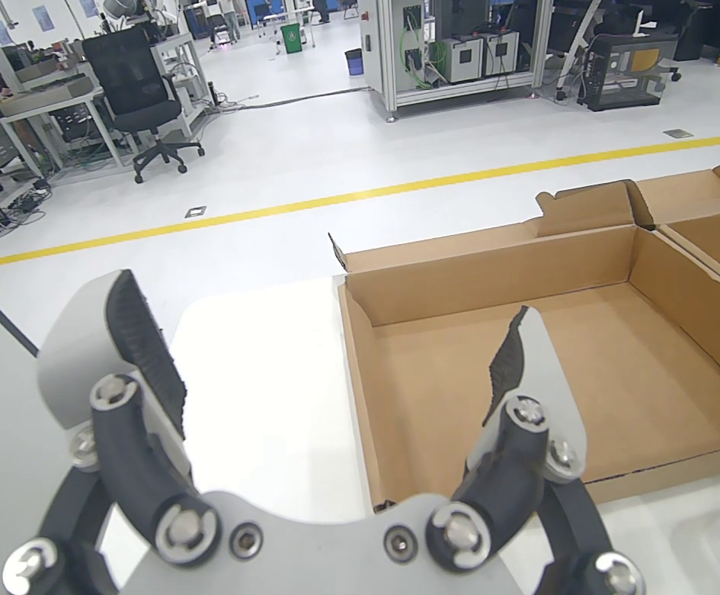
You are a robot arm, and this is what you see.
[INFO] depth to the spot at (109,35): 233.1 cm
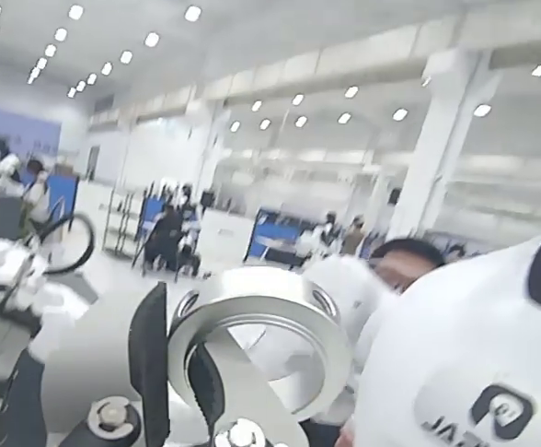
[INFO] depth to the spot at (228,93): 803.5 cm
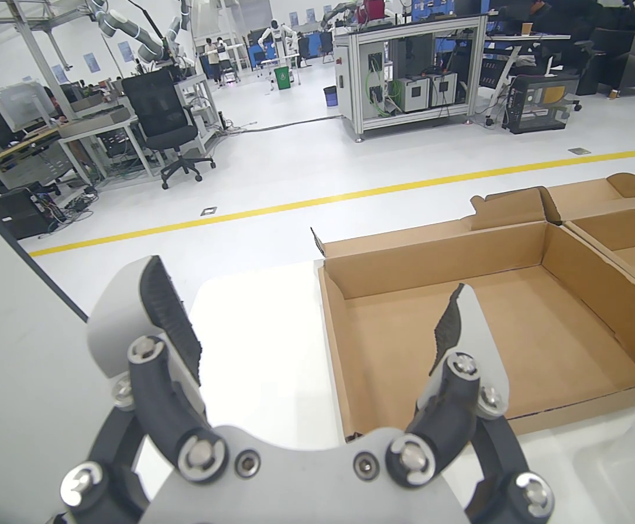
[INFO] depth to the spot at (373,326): 36.1 cm
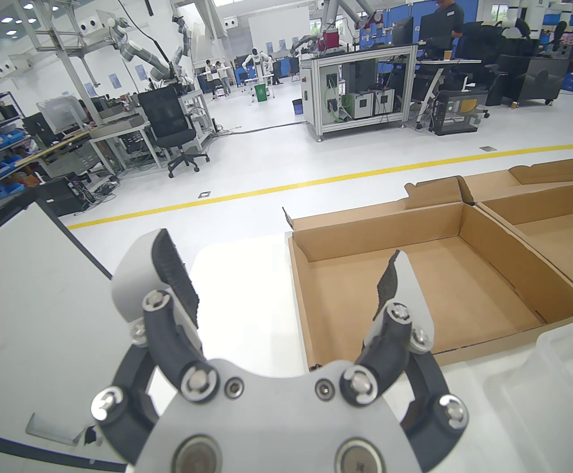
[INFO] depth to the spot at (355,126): 281.6 cm
